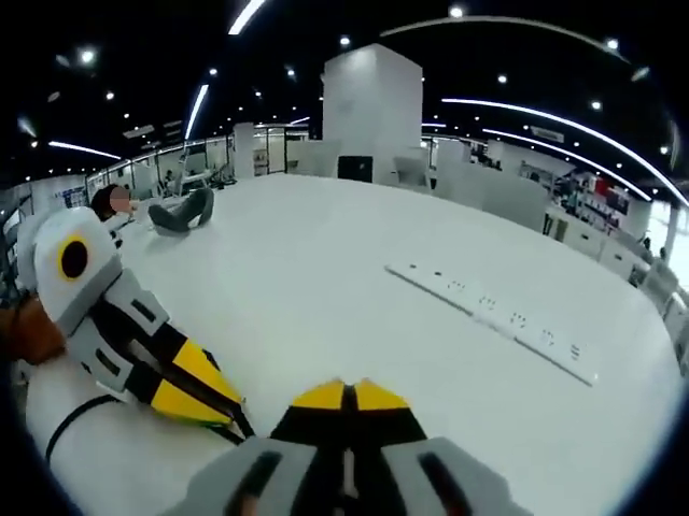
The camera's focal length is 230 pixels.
Operator: For this image, is the camera closer to the desk at [323, 269] or not, when compared with the point at [211, 133]?
(A) Yes
(B) No
Robot: (A)
Operator: The point at [424, 206] and the point at [484, 366]: which is further from the camera?
(A) the point at [424, 206]
(B) the point at [484, 366]
Robot: (A)
Operator: Which one is closer to the lens, the point at [286, 241] or the point at [333, 176], in this image?
(A) the point at [286, 241]
(B) the point at [333, 176]
Robot: (A)
